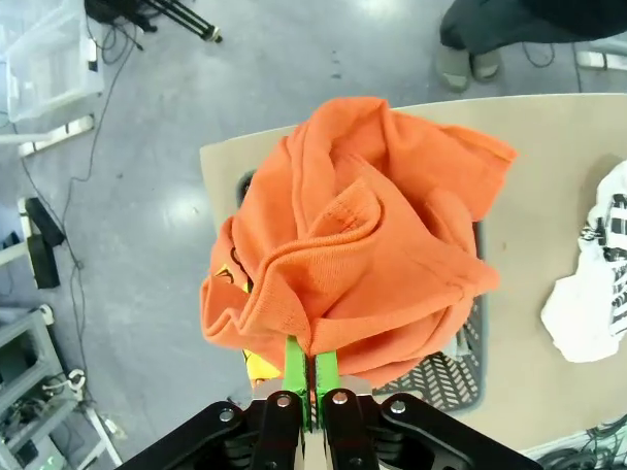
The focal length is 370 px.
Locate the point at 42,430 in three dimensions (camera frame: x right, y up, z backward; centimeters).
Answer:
(-137.5, -98.8, -134.2)

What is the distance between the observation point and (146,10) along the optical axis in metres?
1.223

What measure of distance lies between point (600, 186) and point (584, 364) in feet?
0.984

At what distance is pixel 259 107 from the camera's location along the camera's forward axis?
1290 millimetres

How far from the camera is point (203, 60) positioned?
1266mm

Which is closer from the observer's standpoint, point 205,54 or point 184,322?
point 205,54

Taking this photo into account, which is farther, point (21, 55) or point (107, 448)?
point (107, 448)

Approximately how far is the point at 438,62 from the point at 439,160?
106.0 cm

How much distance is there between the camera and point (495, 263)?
45.3 centimetres

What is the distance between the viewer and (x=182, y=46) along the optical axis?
4.137 feet

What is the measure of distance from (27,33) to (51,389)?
71.72 inches

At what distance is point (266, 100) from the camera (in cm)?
128.1

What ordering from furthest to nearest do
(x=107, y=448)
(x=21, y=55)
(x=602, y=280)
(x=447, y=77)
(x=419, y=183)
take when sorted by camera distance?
(x=107, y=448)
(x=21, y=55)
(x=447, y=77)
(x=602, y=280)
(x=419, y=183)

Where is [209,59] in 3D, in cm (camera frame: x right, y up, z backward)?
(-38.9, 66.4, -126.4)

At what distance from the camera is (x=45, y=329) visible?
156.5cm

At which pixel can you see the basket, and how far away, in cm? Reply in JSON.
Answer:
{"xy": [439, 375], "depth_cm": 43.1}

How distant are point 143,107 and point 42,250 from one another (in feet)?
2.900

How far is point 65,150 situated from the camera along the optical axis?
4.643ft
